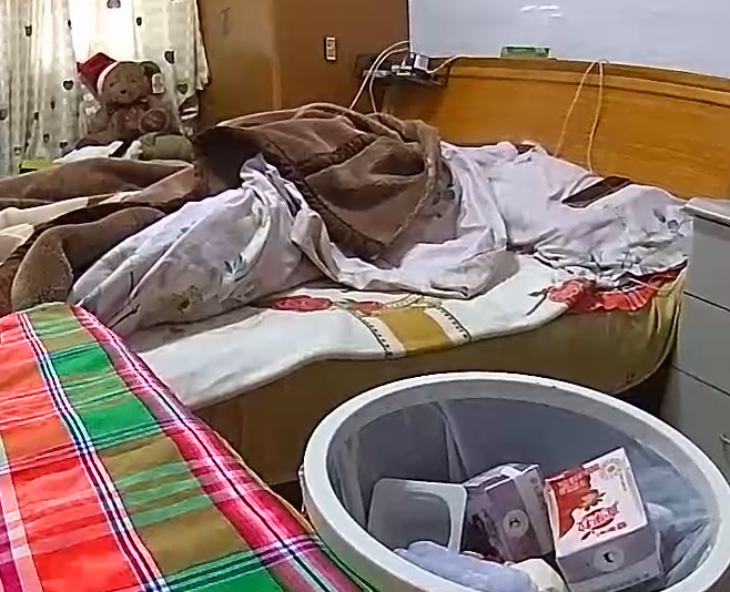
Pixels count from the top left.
- Camera distance of the surface at <70, 102>? I need it in meters. Number only.
= 2.565
- Who is nearer to the camera, the purple carton or the surface at <404, 424>? Not visible? Then just say 'missing'.
= purple carton
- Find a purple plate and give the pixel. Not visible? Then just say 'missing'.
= missing
- Can you tell if the surface at <493, 478> is more than 0.6 m away from the camera? True or false?
= false
